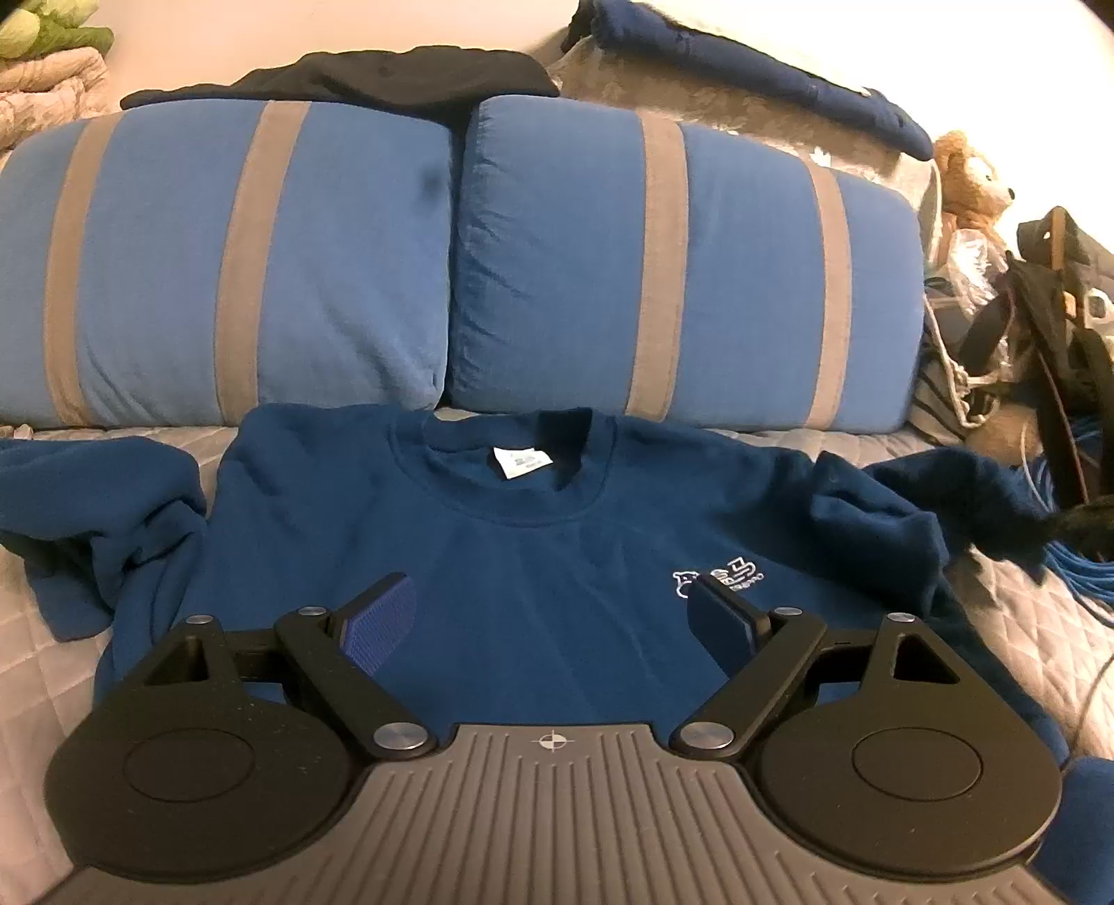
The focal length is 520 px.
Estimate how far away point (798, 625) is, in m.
0.089
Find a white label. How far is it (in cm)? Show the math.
Position in the image: (519, 463)
Edges: (497, 462), (550, 463)
Apparent size = sqrt((550 - 497)^2 + (463 - 462)^2) = 53 px
Real size ≈ 4.0 cm
Distance = focal length * real size / apparent size = 520 * 4.0 / 53 = 39.2 cm
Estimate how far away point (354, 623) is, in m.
0.099
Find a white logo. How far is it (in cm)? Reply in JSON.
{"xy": [739, 572], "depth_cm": 32.5}
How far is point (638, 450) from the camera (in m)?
0.404
